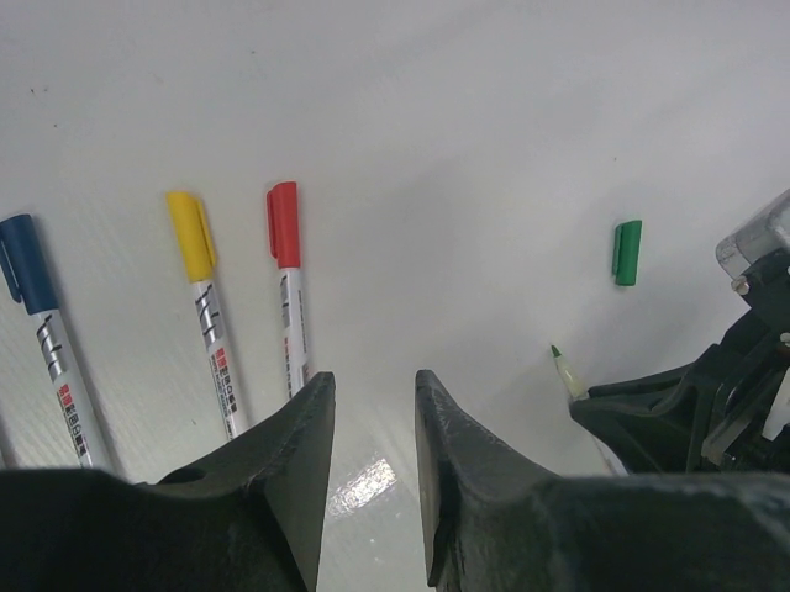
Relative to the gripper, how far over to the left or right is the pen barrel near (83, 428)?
Left: 4.9 in.
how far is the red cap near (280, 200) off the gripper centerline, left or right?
Left: 1.9 in.
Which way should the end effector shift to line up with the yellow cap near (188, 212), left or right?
Left.
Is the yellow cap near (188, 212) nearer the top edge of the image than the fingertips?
Yes.
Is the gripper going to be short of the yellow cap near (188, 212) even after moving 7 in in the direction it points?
No.
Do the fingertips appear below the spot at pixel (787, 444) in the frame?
No.
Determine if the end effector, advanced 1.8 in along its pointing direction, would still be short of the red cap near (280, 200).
Yes.
